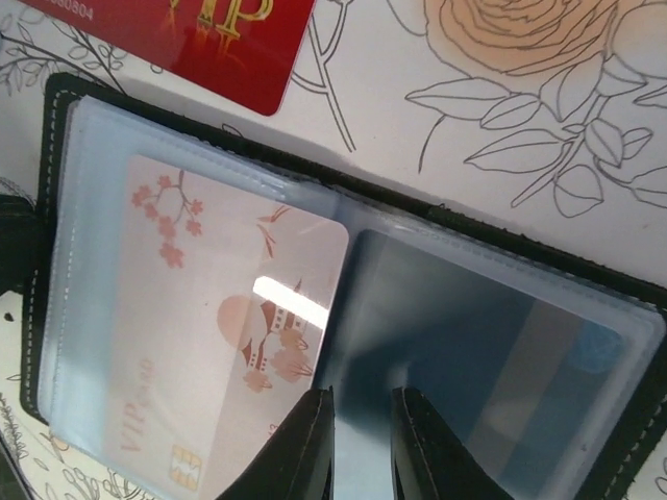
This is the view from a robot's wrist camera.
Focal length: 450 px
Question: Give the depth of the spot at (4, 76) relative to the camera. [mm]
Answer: 124

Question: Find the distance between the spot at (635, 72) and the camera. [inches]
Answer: 2.9

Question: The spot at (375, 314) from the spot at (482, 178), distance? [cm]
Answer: 3.5

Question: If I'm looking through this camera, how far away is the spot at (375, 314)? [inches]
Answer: 3.7

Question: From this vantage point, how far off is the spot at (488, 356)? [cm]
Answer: 8.6

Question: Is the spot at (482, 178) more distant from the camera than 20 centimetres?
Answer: No.

